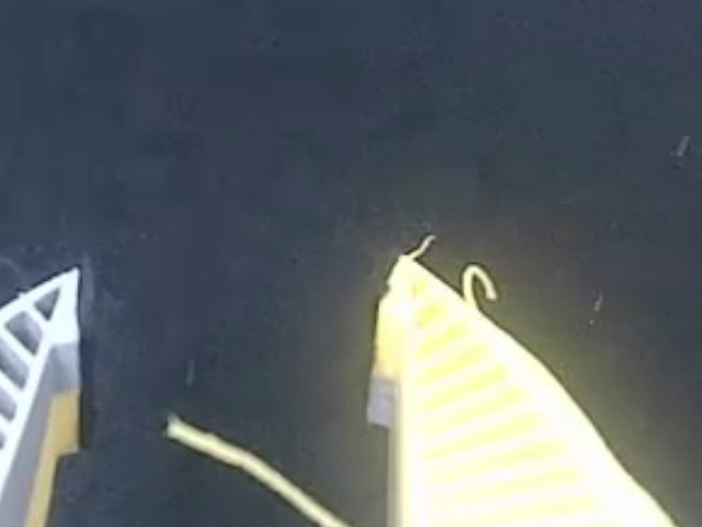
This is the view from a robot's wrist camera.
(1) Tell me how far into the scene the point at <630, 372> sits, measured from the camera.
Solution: Approx. 22.2 cm.
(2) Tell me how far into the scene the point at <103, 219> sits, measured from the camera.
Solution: Approx. 19.8 cm.
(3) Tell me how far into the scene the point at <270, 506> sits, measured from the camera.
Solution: Approx. 19.0 cm.
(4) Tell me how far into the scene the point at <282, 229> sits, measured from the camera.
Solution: Approx. 21.0 cm.
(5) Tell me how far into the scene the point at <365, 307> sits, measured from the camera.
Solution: Approx. 20.9 cm.
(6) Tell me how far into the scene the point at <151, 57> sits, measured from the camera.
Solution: Approx. 21.6 cm.
